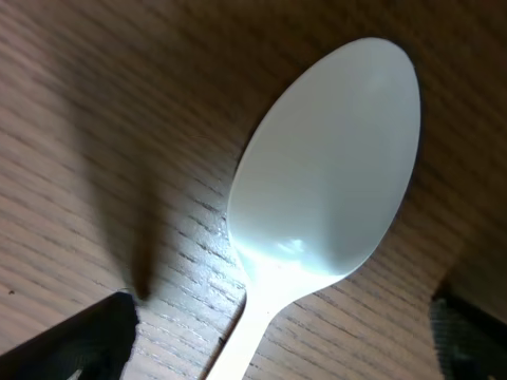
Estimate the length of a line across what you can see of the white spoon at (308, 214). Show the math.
Real size ≈ 3.9 cm
Endpoints: (235, 178), (375, 248)
Apparent size = sqrt((375 - 235)^2 + (248 - 178)^2) = 157 px
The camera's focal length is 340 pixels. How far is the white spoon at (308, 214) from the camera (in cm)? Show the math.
Distance from the camera = focal length * real size / apparent size = 340 * 3.9 / 157 = 8.4 cm
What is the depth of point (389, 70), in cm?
6.8
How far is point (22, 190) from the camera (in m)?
0.09
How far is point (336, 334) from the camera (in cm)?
10.2
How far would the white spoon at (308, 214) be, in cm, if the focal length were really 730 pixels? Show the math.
Distance from the camera = focal length * real size / apparent size = 730 * 3.9 / 157 = 18.1 cm
